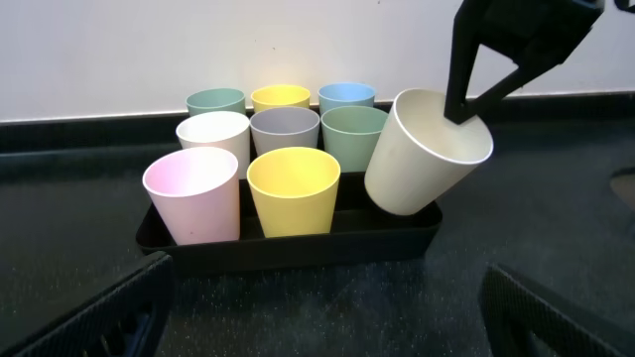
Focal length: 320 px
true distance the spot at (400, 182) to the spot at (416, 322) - 11 cm.
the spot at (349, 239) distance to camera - 27 cm.
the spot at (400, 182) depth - 24 cm.
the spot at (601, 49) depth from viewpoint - 49 cm.
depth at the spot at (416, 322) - 24 cm.
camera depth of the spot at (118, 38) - 41 cm.
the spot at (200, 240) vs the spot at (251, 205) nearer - The spot at (200, 240).
